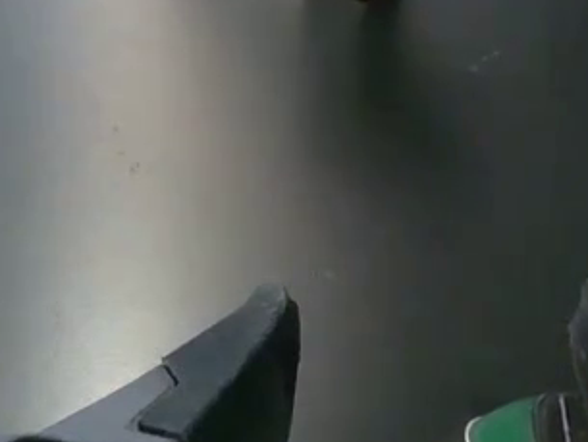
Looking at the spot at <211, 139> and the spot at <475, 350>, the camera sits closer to the spot at <475, 350>.
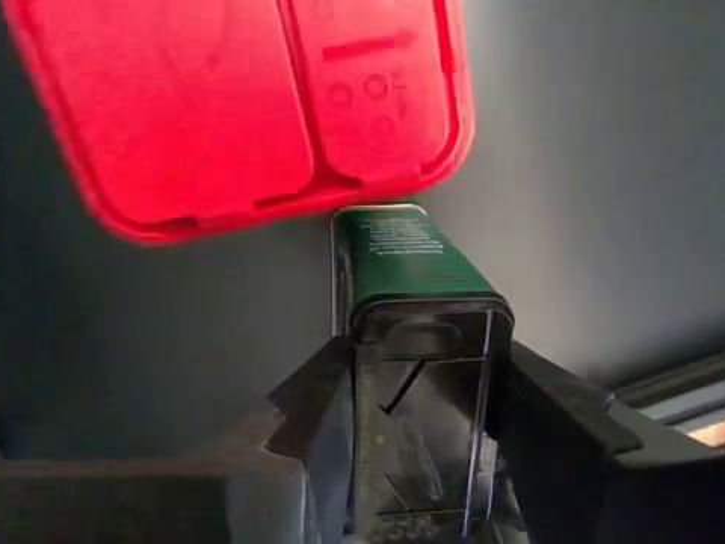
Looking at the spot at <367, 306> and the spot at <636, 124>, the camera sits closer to the spot at <367, 306>.
